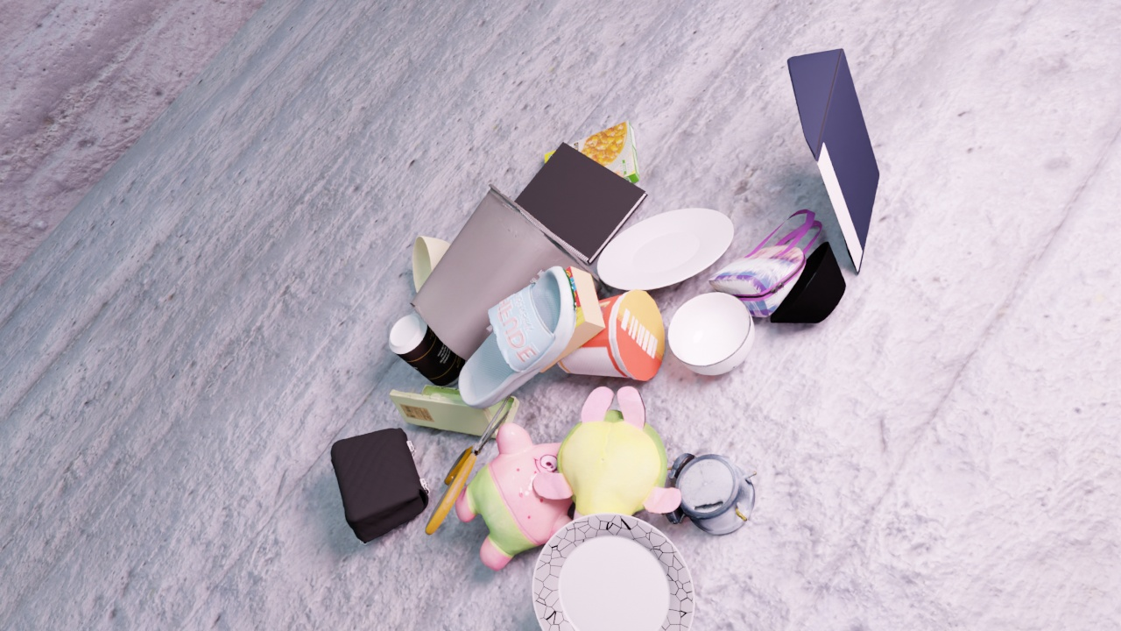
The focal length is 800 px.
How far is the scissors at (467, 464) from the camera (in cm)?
109.1
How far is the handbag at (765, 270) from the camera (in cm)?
109.2
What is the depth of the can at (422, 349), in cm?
127.0
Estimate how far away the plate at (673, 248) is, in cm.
119.4
